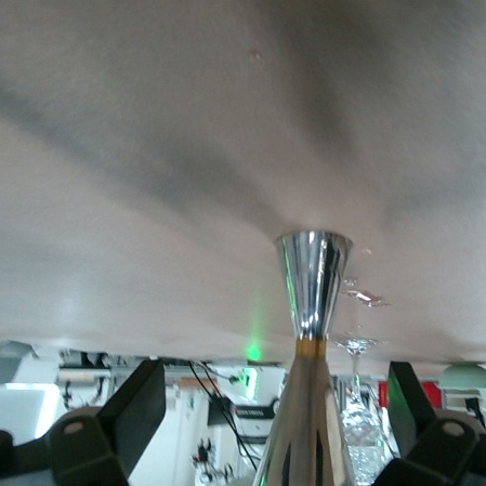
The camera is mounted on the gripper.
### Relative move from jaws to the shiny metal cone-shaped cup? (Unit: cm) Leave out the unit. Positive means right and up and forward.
1.2, -2.3, -0.7

